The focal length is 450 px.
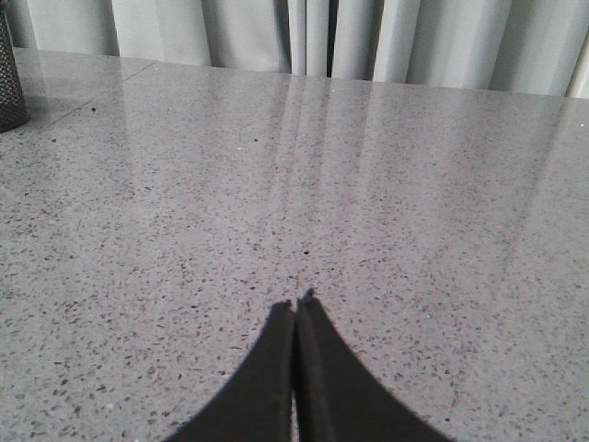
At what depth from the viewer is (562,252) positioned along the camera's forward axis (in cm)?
27.3

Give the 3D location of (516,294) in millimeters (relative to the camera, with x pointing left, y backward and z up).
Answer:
(-114, -236, -43)

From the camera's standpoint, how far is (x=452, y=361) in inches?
7.63

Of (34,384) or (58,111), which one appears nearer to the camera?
(34,384)

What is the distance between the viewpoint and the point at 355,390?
7.3 centimetres

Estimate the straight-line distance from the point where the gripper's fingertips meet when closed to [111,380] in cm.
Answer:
9.8

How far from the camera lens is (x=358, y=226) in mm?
284

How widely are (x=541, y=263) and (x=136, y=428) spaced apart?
226 mm

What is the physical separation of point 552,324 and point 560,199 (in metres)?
0.15

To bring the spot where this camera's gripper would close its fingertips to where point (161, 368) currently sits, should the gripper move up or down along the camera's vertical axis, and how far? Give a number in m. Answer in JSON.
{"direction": "down", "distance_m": 0.031}

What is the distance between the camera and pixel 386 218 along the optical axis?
0.29m

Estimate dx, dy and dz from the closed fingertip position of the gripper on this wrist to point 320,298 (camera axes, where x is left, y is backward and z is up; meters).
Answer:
(-0.011, -0.106, -0.011)

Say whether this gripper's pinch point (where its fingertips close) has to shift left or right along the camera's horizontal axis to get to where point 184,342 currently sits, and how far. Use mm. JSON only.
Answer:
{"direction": "left", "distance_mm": 49}

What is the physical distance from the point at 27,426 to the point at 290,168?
241mm

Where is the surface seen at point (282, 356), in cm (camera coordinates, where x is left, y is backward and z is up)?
(0.3, -8.5, -2.7)

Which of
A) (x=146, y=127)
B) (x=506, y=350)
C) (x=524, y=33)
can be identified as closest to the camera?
(x=506, y=350)

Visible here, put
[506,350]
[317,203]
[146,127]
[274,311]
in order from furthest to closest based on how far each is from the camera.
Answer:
1. [146,127]
2. [317,203]
3. [506,350]
4. [274,311]

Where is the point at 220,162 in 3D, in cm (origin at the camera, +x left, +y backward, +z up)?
(6.1, -35.5, 3.9)

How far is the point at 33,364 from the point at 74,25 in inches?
23.52

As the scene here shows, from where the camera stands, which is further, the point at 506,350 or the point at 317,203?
the point at 317,203

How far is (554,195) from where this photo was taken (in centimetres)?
33.9

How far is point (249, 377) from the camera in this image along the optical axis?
79mm

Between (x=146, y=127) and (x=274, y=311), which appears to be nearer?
(x=274, y=311)

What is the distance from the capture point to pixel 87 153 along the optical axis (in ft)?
1.16

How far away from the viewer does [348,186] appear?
1.089ft

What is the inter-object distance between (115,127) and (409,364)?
0.33m

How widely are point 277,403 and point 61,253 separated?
0.21m
